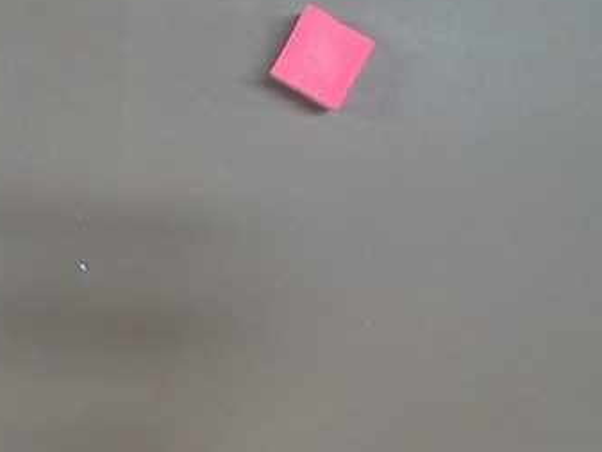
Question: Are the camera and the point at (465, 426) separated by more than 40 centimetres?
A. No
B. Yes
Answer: B

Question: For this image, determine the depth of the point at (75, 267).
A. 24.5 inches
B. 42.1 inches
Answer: A

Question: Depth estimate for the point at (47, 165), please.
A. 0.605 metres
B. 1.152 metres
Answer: A

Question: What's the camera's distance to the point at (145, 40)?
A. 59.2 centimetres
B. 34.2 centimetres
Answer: A

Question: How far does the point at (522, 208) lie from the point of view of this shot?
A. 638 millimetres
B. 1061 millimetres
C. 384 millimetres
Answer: A

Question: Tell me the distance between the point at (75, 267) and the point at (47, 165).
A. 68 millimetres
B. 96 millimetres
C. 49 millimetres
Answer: B

